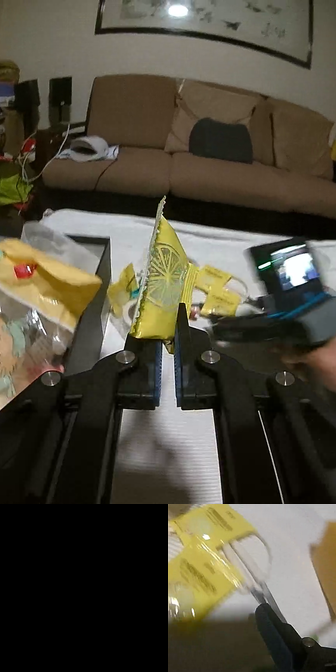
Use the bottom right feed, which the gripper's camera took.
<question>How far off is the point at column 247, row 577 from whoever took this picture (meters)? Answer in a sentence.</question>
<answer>The camera sees the point at column 247, row 577 at a depth of 0.172m.</answer>
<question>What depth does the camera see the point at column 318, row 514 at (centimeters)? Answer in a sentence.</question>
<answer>The z-distance from the camera to the point at column 318, row 514 is 23.8cm.</answer>
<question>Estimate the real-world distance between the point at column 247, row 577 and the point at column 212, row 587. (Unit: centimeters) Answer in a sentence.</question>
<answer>Between the point at column 247, row 577 and the point at column 212, row 587, the distance is 3.6cm.</answer>
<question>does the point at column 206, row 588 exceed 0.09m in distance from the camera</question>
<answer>yes</answer>
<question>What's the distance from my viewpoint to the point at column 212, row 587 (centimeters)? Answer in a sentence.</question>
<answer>Along the camera's viewing axis, the point at column 212, row 587 is 15.3cm out.</answer>
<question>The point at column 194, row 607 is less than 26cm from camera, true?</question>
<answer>yes</answer>
